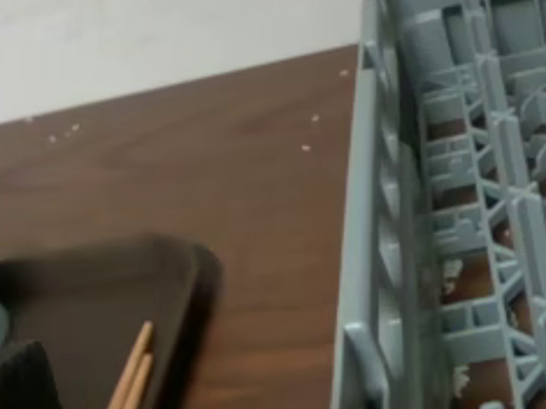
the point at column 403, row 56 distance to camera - 458 millimeters
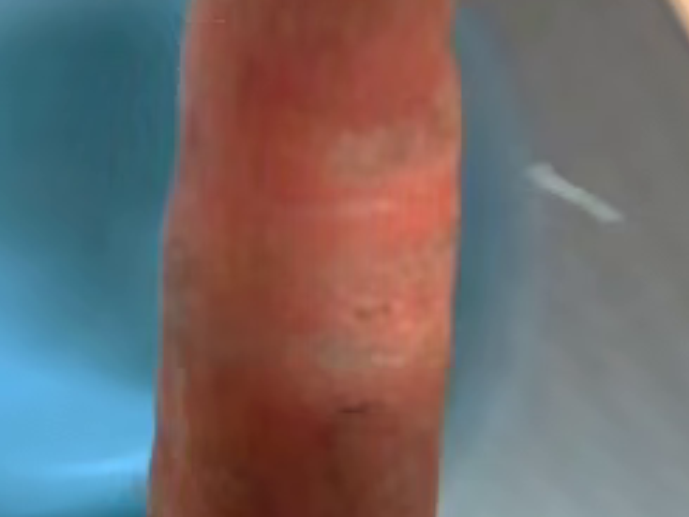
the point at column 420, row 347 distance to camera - 74 millimeters
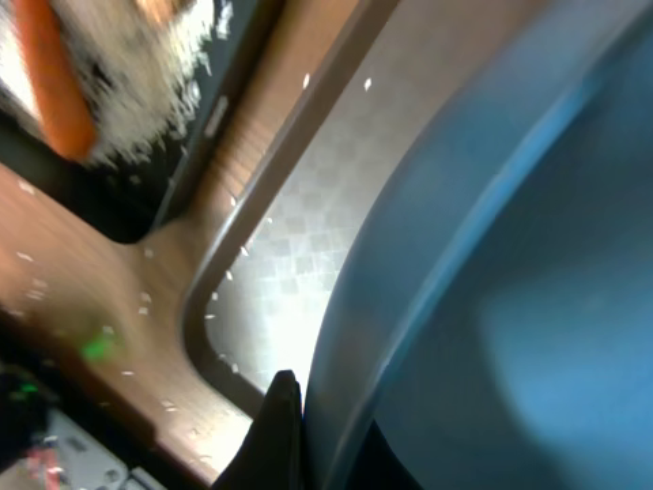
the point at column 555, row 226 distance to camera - 112 millimeters
